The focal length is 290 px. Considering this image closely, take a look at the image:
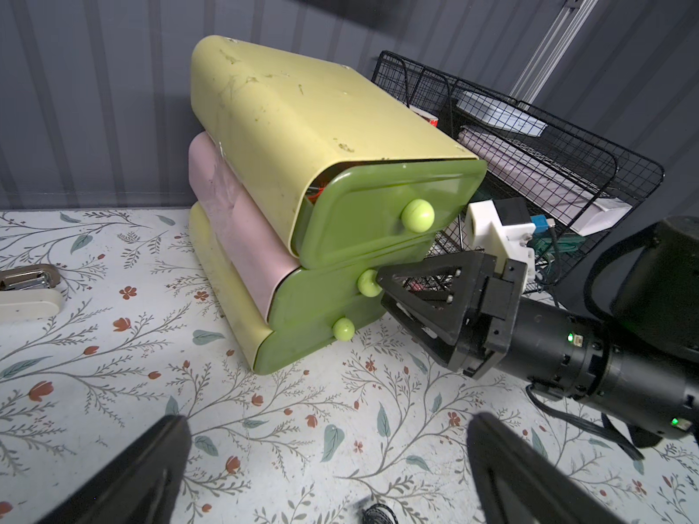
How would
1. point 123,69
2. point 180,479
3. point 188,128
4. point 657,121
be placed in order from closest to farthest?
point 180,479 < point 123,69 < point 188,128 < point 657,121

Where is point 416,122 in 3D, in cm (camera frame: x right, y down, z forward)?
(6.0, -12.0, 27.4)

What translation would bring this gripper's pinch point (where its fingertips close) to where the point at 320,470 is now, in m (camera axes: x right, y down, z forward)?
(-0.018, 0.120, 0.160)

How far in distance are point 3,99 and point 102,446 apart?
0.352m

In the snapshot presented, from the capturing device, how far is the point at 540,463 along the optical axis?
2.93 inches

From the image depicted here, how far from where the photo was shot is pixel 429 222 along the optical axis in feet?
0.758

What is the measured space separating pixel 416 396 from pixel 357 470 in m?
0.108

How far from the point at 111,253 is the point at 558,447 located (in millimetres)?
571

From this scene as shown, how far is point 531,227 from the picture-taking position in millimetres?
258

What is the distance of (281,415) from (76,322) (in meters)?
0.215

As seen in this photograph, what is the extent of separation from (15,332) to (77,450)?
0.125 metres

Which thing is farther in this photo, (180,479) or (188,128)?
(188,128)

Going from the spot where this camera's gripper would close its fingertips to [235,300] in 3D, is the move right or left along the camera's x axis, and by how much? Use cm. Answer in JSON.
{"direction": "left", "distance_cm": 10.0}

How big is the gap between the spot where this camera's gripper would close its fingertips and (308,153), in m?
0.129

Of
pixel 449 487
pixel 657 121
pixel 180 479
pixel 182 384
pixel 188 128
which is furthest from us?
pixel 657 121

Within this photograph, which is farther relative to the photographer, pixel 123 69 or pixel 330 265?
pixel 123 69

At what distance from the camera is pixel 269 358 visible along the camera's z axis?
0.268 meters

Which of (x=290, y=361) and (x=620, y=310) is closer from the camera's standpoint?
(x=620, y=310)

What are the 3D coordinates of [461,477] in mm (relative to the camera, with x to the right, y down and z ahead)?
(108, 198, 299)

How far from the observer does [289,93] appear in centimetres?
20.5

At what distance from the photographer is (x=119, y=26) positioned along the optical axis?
0.965ft

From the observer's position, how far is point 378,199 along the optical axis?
0.198 meters

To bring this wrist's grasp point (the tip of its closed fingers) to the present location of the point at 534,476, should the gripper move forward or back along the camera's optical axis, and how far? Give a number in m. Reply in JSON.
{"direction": "back", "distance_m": 0.024}

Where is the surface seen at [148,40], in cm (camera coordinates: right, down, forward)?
(-22.9, -23.6, 31.3)

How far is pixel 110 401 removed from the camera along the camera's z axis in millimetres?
229

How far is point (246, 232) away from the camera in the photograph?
0.227 m

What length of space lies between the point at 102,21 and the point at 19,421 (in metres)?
0.360
